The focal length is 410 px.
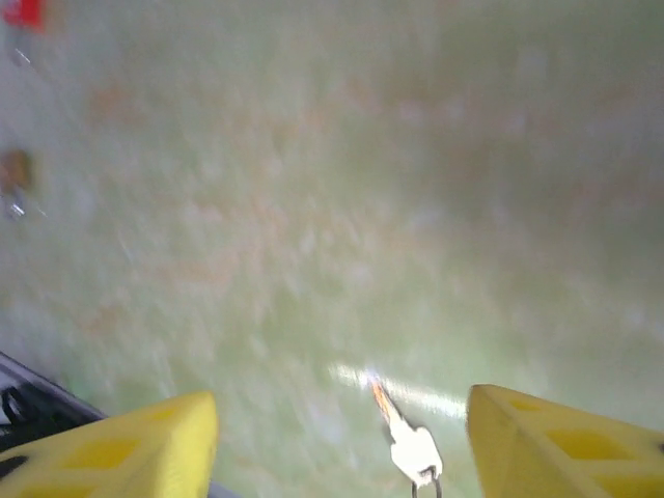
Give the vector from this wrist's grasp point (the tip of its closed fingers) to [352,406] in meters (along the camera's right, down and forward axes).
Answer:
(0.008, 0.053, 0.137)

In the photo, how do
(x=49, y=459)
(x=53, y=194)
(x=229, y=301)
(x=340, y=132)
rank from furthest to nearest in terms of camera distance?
(x=53, y=194) → (x=229, y=301) → (x=340, y=132) → (x=49, y=459)

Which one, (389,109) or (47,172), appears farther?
(47,172)

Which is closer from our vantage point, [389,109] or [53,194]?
[389,109]

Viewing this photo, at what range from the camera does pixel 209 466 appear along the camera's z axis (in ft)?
0.293

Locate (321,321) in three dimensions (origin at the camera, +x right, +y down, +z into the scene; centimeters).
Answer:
(-0.8, 4.2, 24.0)

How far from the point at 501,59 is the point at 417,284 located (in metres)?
0.114

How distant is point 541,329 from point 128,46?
1.196 ft

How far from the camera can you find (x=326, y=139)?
0.235 meters

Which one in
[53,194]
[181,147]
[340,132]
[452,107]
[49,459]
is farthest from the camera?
[53,194]

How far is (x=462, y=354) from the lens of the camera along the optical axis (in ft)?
0.649

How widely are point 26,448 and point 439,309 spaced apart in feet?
0.562

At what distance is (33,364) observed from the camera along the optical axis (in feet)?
1.413

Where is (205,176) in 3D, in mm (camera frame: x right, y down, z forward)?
(-91, -52, 286)

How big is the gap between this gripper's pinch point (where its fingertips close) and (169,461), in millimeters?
38

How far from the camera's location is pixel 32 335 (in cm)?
42.9

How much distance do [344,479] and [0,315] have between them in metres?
0.466

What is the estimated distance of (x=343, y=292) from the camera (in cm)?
23.1

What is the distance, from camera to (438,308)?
0.668 ft

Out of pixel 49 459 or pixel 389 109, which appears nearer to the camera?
pixel 49 459

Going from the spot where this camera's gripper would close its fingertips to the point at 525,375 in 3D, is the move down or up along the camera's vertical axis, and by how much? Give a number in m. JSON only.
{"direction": "down", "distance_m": 0.021}

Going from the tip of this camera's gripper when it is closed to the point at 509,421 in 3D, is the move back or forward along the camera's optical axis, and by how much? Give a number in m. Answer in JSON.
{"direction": "back", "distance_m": 0.021}

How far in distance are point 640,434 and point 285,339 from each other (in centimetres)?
20.5

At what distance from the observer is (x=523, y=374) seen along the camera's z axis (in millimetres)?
184

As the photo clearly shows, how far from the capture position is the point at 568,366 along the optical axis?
0.175 meters

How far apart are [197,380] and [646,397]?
26.7cm

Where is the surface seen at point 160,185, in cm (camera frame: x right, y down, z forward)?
(-13.6, -5.0, 31.3)
